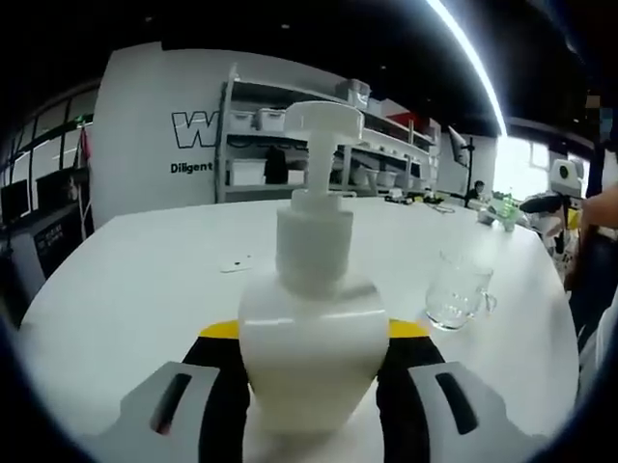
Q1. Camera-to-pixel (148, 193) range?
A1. 2.04 meters

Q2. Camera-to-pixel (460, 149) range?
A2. 1.52 meters

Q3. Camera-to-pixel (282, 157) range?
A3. 2.61 meters

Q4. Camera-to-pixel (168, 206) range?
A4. 2.28 meters

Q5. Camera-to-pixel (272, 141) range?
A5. 2.58 meters

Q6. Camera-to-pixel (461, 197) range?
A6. 1.67 meters

